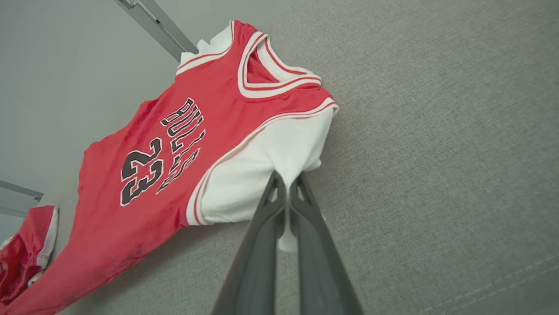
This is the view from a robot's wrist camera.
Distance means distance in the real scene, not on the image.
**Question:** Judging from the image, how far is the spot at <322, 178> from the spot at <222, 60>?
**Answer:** roughly 255 millimeters

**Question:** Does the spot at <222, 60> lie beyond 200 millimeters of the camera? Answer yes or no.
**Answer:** yes

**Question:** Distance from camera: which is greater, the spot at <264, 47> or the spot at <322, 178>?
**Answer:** the spot at <264, 47>

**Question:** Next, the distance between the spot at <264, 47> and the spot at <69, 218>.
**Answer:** roughly 433 millimeters

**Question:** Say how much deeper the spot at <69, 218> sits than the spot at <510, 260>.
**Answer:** roughly 235 millimeters

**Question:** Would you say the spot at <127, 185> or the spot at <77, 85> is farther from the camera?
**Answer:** the spot at <77, 85>

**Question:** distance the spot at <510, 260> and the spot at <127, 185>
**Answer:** roughly 398 millimeters

